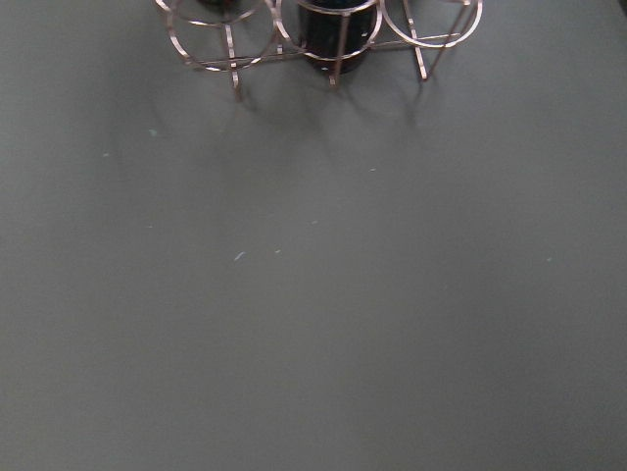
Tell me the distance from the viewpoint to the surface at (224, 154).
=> About 39.8 cm
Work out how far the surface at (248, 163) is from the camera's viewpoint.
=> About 39.8 cm
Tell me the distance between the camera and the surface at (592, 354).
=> About 39.2 cm
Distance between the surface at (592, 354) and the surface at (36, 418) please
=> About 45.6 cm
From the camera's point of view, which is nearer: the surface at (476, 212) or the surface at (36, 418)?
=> The surface at (36, 418)
